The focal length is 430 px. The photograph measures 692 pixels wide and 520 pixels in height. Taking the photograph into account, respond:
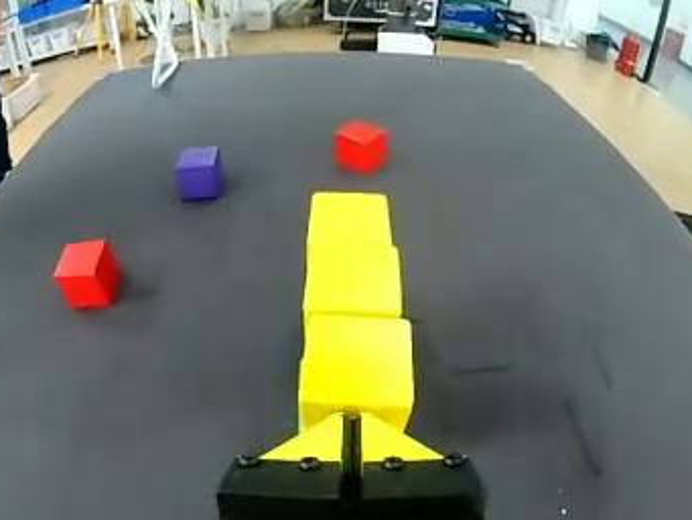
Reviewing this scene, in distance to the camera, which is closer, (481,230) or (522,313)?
(522,313)

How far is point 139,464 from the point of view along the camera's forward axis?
168mm

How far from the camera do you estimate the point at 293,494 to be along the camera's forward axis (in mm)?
69

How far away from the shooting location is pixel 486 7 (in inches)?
133.62

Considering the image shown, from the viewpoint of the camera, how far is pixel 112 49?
332.2cm

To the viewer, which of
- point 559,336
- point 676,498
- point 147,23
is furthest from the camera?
point 147,23

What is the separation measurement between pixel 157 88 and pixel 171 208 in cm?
28.8

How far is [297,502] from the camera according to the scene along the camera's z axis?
0.222 feet

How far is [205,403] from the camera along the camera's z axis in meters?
0.195

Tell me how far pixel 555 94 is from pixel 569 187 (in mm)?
263

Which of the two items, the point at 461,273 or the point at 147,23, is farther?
the point at 147,23

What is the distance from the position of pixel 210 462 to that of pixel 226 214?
18.1cm

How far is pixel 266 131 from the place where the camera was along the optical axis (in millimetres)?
396

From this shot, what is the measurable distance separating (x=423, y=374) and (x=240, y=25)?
163.18 inches

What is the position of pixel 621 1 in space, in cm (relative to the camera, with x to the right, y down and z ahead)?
(295.4, -284.7, 331.5)

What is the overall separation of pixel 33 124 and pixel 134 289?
297.6 cm

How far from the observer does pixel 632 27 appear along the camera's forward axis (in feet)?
10.891

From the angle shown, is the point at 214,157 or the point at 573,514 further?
the point at 214,157

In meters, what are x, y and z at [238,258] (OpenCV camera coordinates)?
(-0.069, -0.001, 0.269)

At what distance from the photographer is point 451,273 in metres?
0.264

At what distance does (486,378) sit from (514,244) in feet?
0.380

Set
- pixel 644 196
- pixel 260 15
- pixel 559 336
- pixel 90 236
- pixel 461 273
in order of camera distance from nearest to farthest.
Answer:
pixel 559 336 → pixel 461 273 → pixel 90 236 → pixel 644 196 → pixel 260 15

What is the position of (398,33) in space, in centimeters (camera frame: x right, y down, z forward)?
(29.8, -134.2, 227.9)
